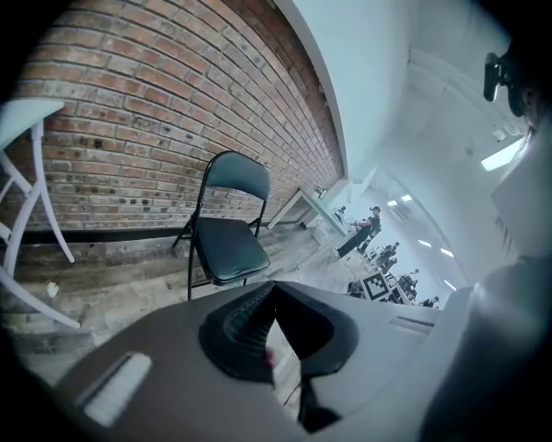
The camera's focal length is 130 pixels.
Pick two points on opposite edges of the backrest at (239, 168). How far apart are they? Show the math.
Physical size ≈ 17.7 cm
Opposite edges: (235, 189), (243, 155)
Size in pixels = √((243 − 235)² + (189 − 155)²) = 35 px
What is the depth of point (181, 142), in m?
0.47
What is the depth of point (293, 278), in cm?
145.5
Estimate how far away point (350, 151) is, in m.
1.37
